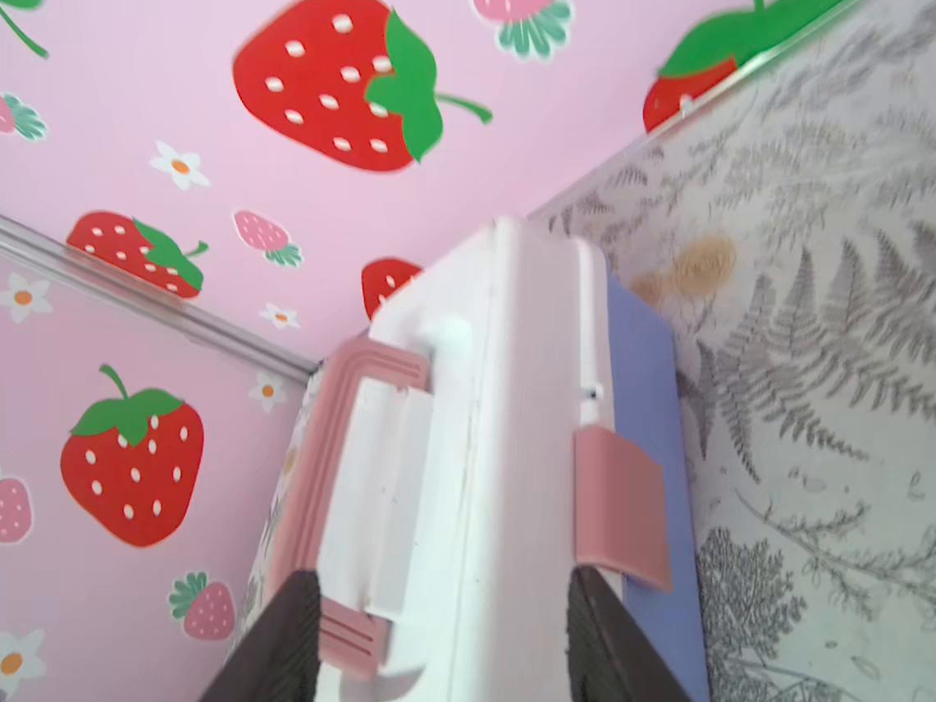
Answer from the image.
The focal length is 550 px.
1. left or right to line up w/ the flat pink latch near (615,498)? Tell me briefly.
Looks like right.
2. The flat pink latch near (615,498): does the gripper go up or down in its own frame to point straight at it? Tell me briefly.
Shift down.
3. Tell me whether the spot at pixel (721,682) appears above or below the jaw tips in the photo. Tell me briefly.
In the photo, the spot at pixel (721,682) is below the jaw tips.
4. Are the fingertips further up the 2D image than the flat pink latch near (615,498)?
No.
